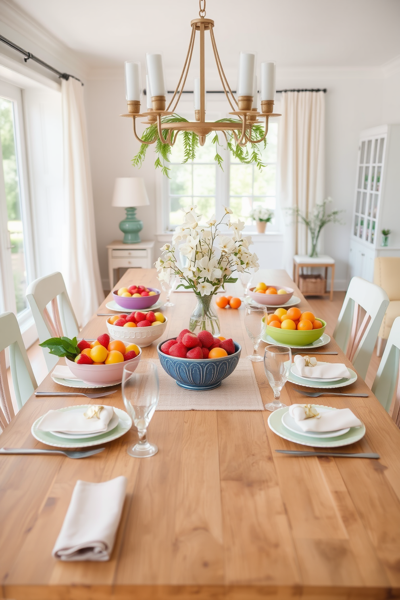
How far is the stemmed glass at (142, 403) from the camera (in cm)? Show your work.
Opposite edges: (140, 360), (139, 457)
True size: about 22.7 cm
Size in the image = sqrt((140 - 139)^2 + (457 - 360)^2) = 97 px
Focal length: about 490 px
Depth = focal length * true size / size in the image = 490 * 22.7 / 97 = 114.7 cm
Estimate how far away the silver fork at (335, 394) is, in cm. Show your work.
Opposite edges: (297, 392), (368, 397)
True size: about 21.9 cm
Size in the image = sqrt((368 - 297)^2 + (397 - 392)^2) = 71 px
Depth = focal length * true size / size in the image = 490 * 21.9 / 71 = 151.1 cm
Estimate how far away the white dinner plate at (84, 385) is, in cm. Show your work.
Opposite edges: (51, 378), (120, 383)
True size: about 22.2 cm
Size in the image = sqrt((120 - 51)^2 + (383 - 378)^2) = 69 px
Depth = focal length * true size / size in the image = 490 * 22.2 / 69 = 157.7 cm
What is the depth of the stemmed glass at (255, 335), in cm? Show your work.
Opposite edges: (255, 305), (255, 362)
True size: about 19.9 cm
Size in the image = 362 - 305 = 57 px
Depth = focal length * true size / size in the image = 490 * 19.9 / 57 = 171.1 cm
